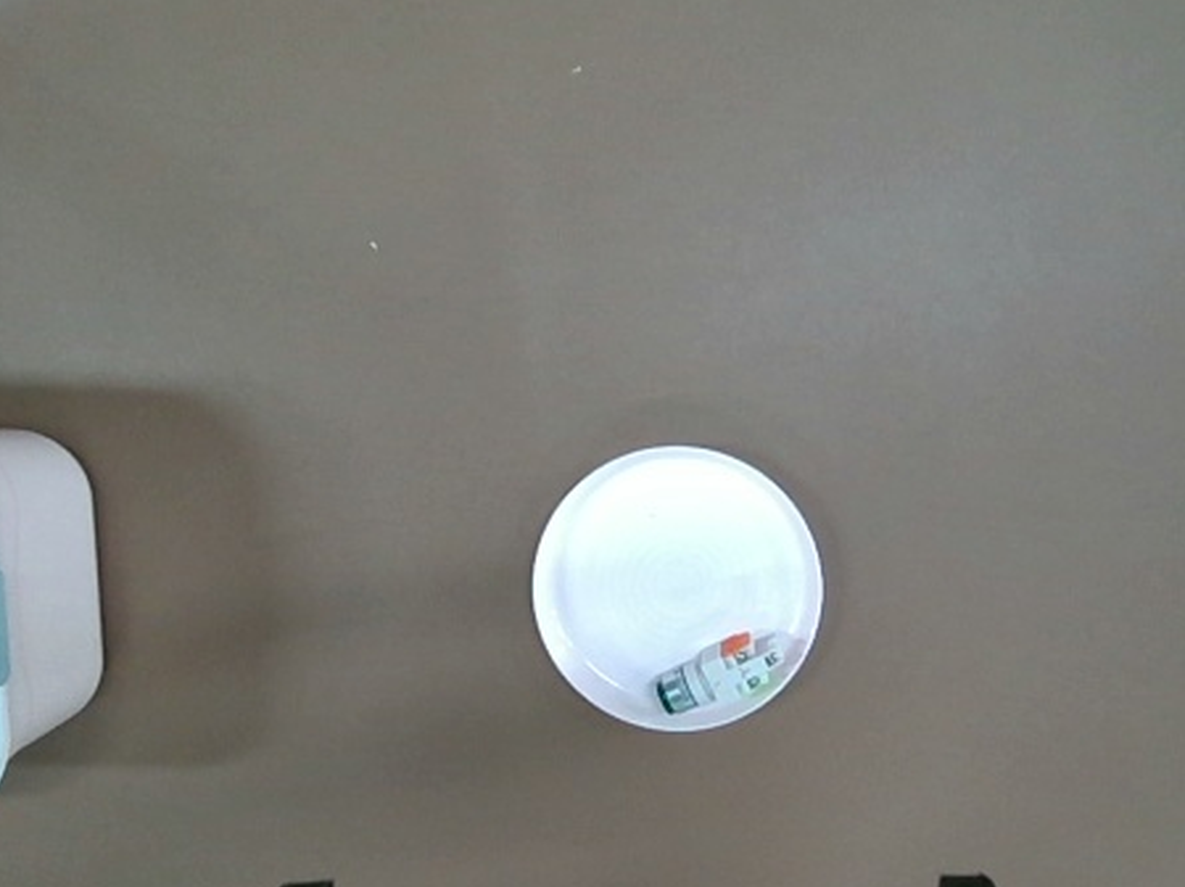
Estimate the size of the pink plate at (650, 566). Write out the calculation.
Physical size ≈ 18.3 cm
Opposite edges: (576, 487), (779, 691)
Size in the image = √((779 − 576)² + (691 − 487)²) = 288 px
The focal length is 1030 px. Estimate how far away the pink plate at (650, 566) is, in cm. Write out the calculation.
Depth = focal length × physical size ÷ size in the image = 1030 × 18.3 ÷ 288 = 65.4 cm
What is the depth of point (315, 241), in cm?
64.8
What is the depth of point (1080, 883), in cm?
68.7
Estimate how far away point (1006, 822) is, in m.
0.683
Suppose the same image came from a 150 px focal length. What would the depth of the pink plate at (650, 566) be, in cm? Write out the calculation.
Depth = focal length × physical size ÷ size in the image = 150 × 18.3 ÷ 288 = 9.5 cm
